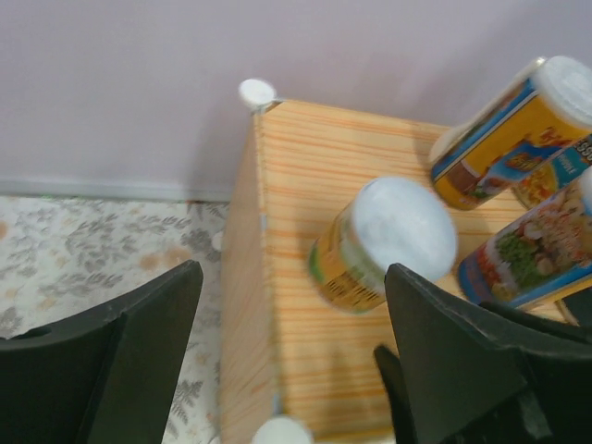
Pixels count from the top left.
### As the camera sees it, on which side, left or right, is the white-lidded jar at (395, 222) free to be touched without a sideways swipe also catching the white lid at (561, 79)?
left

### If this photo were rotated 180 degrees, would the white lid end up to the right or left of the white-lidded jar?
left

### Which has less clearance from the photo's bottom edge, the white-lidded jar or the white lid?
the white-lidded jar

